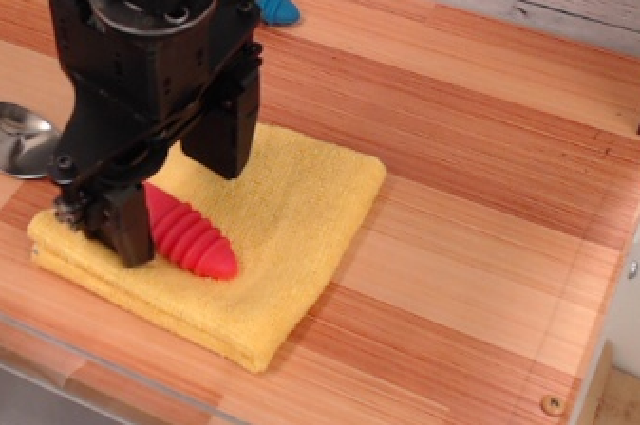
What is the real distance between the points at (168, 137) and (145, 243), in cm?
3.9
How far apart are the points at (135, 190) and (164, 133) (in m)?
0.027
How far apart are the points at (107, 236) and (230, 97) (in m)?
0.067
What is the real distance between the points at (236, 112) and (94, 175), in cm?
6.7
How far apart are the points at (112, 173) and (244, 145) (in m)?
0.073
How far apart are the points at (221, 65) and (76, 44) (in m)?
0.051
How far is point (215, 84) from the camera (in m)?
0.414
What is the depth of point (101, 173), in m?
0.378
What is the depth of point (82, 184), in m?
0.383
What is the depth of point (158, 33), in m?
0.344
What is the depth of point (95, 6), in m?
0.351
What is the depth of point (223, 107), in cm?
42.4
